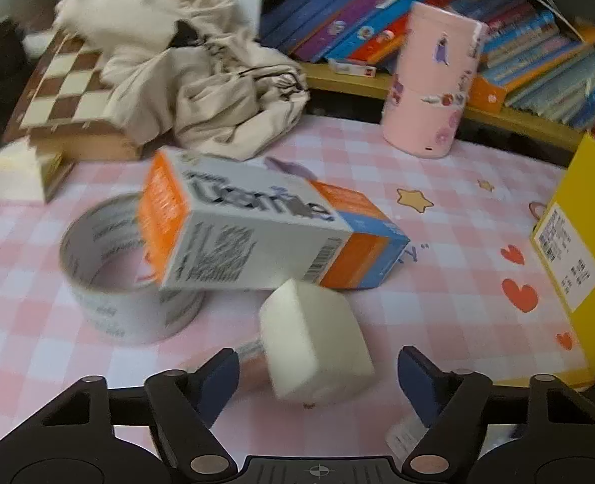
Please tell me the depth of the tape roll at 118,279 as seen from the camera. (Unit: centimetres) around 22 centimetres
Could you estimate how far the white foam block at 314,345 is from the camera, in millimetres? around 155 millimetres
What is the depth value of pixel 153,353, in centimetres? around 18 centimetres
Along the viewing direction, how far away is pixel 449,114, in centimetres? around 35 centimetres
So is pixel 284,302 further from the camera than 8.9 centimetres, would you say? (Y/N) Y
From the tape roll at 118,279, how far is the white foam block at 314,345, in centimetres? around 14 centimetres
